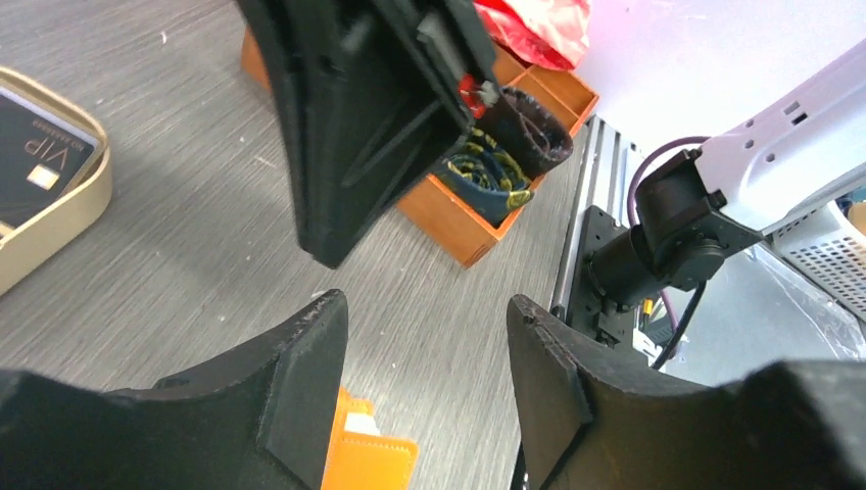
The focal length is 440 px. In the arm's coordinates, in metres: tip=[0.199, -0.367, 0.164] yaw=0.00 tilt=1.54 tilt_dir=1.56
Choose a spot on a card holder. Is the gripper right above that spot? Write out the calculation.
Card holder: pixel (352, 456)
Going straight down, the gripper lands at: (316, 421)
Error right in the image ≈ 0.009 m
Error up in the image ≈ -0.028 m
Image right, in the arm's axes = (cos(yaw), sin(yaw)) = (cos(0.00), sin(0.00)) = (1.000, 0.000)
Image up, in the arm's axes = (-sin(yaw), cos(yaw)) = (0.000, 1.000)
Move = error right * image right + error up * image up = 0.009 * (1.000, 0.000) + (-0.028) * (0.000, 1.000) = (0.009, -0.028) m
New position = tip + move = (0.199, -0.367) + (0.009, -0.028) = (0.208, -0.395) m
Length of the move = sqrt(0.009^2 + (-0.028)^2) = 0.029 m
Lined up (within 0.02 m)? 0.029 >= 0.02, so no
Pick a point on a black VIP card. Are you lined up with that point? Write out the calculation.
Black VIP card: pixel (36, 168)
Going straight down, the gripper lands at: (316, 421)
Error right in the image ≈ -0.168 m
Error up in the image ≈ 0.086 m
Image right, in the arm's axes = (cos(yaw), sin(yaw)) = (cos(0.00), sin(0.00)) = (1.000, 0.000)
Image up, in the arm's axes = (-sin(yaw), cos(yaw)) = (0.000, 1.000)
Move = error right * image right + error up * image up = -0.168 * (1.000, 0.000) + 0.086 * (0.000, 1.000) = (-0.168, 0.086) m
New position = tip + move = (0.199, -0.367) + (-0.168, 0.086) = (0.031, -0.281) m
Length of the move = sqrt((-0.168)^2 + 0.086^2) = 0.189 m
Lined up (within 0.02 m)? 0.189 >= 0.02, so no
